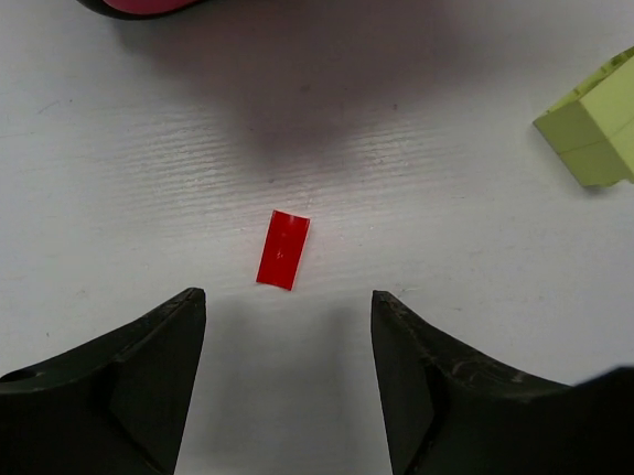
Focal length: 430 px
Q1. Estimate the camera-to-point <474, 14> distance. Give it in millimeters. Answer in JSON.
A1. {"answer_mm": 201}

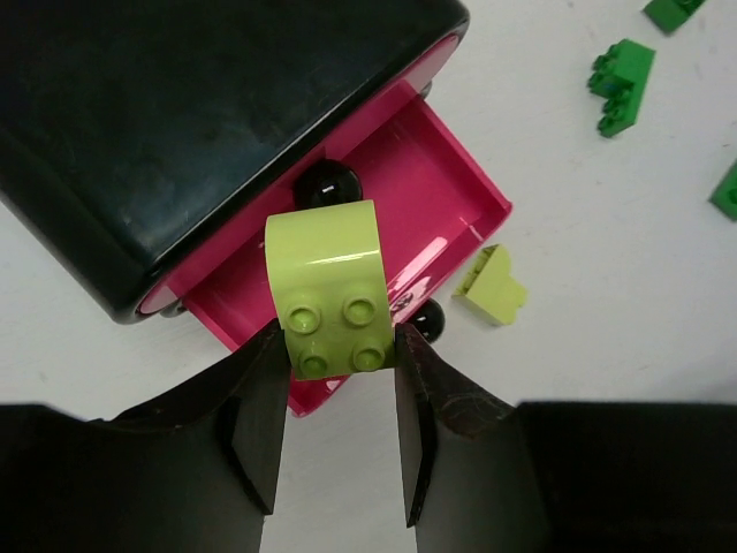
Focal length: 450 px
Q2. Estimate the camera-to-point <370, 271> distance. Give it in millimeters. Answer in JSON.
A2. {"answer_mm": 129}

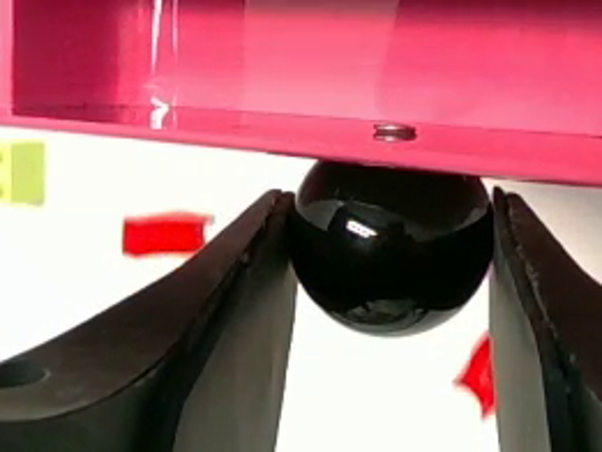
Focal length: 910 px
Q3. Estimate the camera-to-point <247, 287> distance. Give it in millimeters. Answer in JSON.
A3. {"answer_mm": 109}

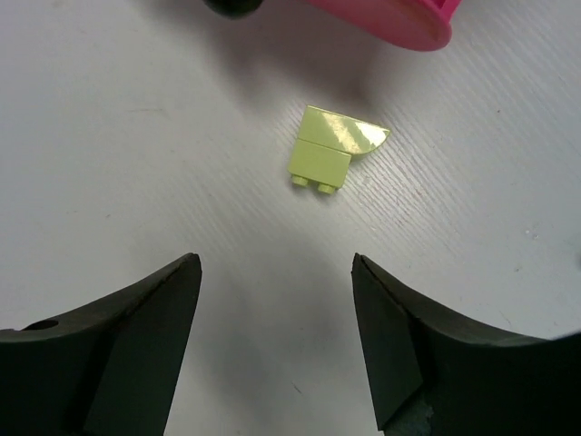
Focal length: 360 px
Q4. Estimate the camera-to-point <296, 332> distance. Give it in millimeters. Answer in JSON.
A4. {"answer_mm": 231}

